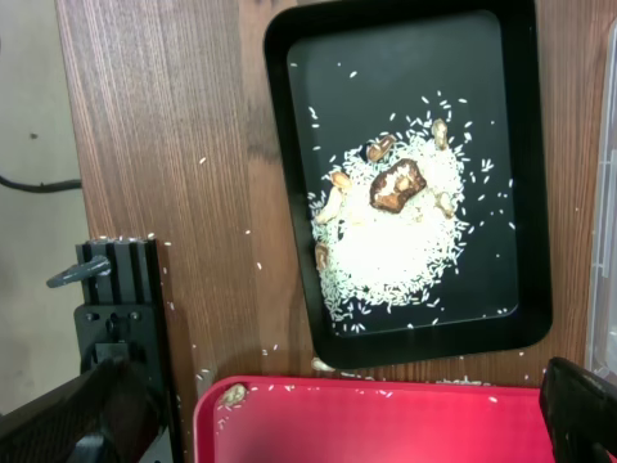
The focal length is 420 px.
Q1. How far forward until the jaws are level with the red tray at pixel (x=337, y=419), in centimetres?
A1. About 19.4 centimetres.

